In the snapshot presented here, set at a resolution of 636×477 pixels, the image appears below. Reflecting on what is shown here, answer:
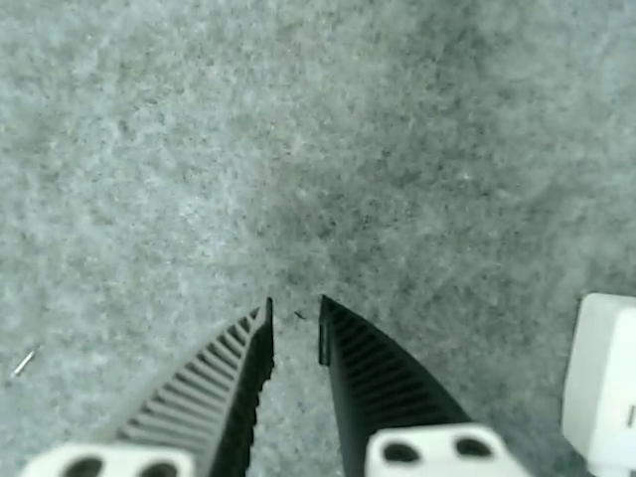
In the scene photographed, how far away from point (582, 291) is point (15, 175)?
0.584 feet

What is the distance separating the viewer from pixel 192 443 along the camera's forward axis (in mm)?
74

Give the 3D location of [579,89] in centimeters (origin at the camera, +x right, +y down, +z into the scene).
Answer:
(8.1, -4.5, 13.8)

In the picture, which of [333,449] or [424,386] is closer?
[424,386]

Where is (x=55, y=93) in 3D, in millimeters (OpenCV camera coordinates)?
(-76, -42, 132)

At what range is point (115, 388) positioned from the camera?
140 millimetres

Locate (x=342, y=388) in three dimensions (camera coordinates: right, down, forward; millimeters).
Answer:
(6, 31, 93)

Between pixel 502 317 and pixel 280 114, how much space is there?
9.4 cm

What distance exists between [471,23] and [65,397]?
0.169 metres

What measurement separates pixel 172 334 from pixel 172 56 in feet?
0.274

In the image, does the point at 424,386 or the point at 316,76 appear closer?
the point at 424,386

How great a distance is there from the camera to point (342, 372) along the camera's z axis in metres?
0.096

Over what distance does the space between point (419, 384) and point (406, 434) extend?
0.018m

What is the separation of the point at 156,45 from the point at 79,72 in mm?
24

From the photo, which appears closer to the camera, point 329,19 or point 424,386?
point 424,386

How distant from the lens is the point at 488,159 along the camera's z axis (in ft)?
0.454

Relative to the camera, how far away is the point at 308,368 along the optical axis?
0.142 metres

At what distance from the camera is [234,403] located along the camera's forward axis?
84mm

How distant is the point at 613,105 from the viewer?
0.138 m

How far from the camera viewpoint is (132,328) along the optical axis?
5.46 inches

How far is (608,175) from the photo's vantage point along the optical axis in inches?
5.52
